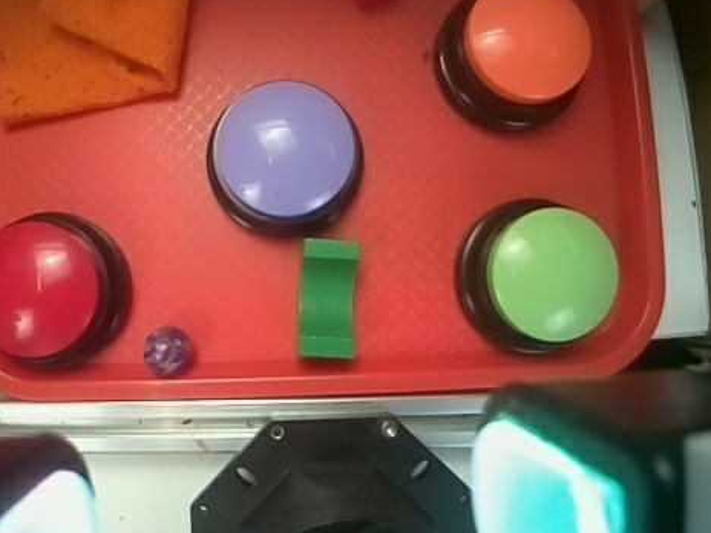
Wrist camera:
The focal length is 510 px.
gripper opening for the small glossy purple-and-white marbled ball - 2.5 centimeters.
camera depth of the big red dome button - 24.8 centimeters.
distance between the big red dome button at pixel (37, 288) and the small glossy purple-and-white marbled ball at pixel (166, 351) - 7.1 centimeters.
